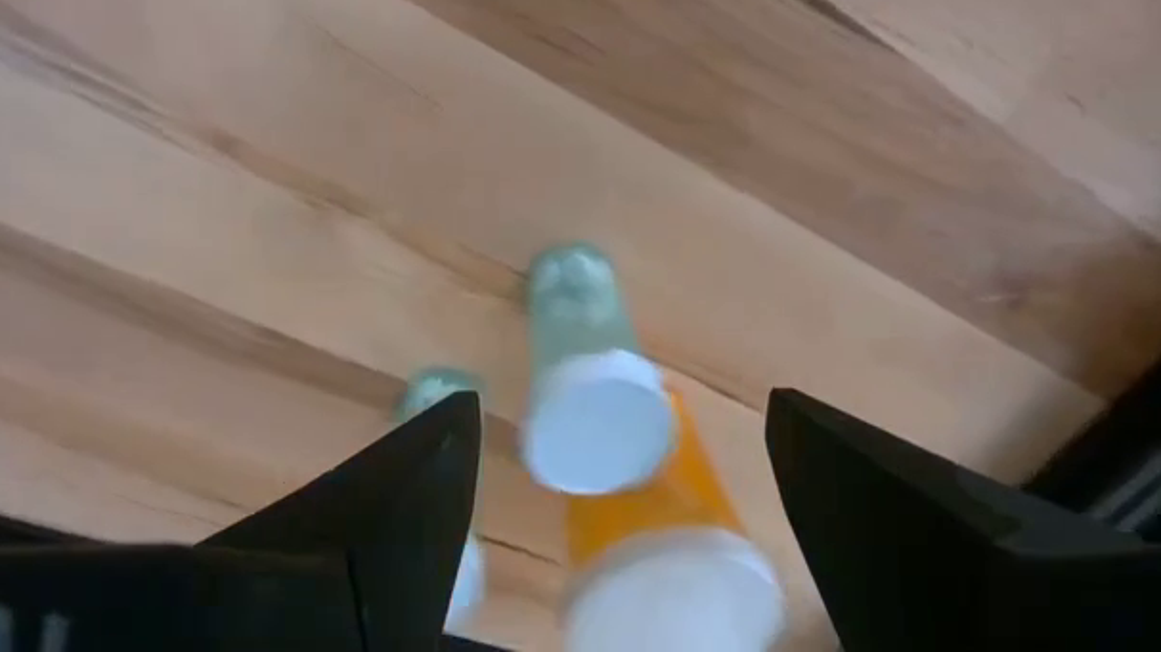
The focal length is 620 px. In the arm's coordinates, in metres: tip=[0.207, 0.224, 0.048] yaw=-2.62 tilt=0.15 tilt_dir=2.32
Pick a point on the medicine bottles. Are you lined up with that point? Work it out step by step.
Medicine bottles: at (599, 413)
Going straight down, the gripper lands at: (634, 412)
Offset right in the picture ≈ -0.008 m
Offset up in the picture ≈ 0.007 m
Picture right, in the arm's axes = (cos(yaw), sin(yaw)) = (cos(-2.62), sin(-2.62)) = (-0.867, -0.498)
Picture up, in the arm's axes = (-sin(yaw), cos(yaw)) = (0.498, -0.867)
Move = offset right × picture right + offset up × picture up = -0.008 × (-0.867, -0.498) + 0.007 × (0.498, -0.867) = (0.010, -0.002) m
Target = tip + move = (0.207, 0.224) + (0.010, -0.002) = (0.217, 0.222) m
Length of the move = √(0.010² + (-0.002)²) = 0.010 m
Lined up (within 0.02 m)? 0.010 < 0.02, so yes
